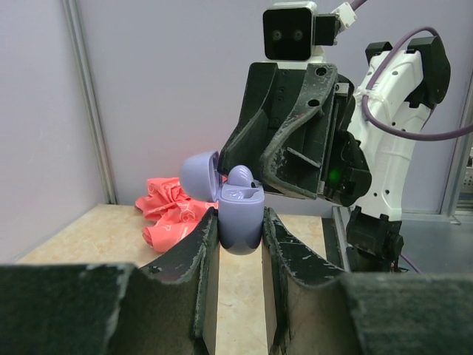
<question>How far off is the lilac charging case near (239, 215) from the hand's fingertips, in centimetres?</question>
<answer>Looks like 3.1 cm.</answer>
